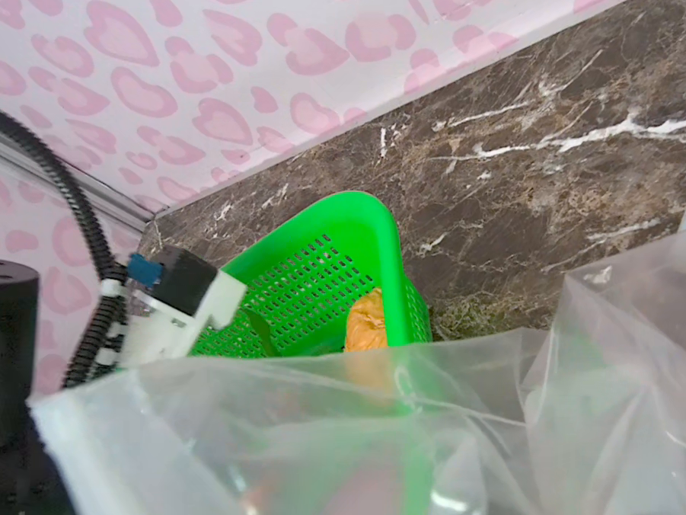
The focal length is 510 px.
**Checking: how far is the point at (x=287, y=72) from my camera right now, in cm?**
approx. 60.8 cm

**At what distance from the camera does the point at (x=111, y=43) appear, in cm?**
approx. 63.9 cm

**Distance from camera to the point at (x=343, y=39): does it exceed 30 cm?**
yes

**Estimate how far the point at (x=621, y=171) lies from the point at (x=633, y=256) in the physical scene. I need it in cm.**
approx. 7.2 cm

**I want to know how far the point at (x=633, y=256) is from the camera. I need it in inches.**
approx. 11.3 in

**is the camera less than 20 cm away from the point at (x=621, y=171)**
no

